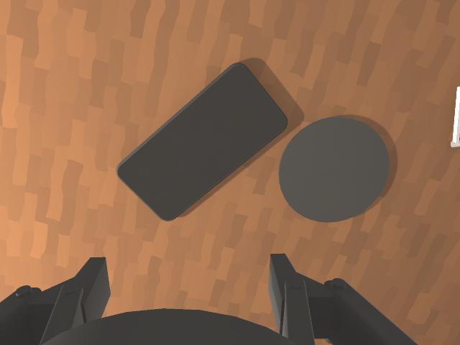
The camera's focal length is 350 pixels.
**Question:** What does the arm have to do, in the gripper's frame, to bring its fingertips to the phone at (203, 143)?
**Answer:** Right by 2 mm; up by 4 mm; forward by 176 mm.

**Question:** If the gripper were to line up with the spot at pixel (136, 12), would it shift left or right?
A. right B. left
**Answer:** B

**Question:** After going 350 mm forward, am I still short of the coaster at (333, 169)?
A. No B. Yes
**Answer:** A

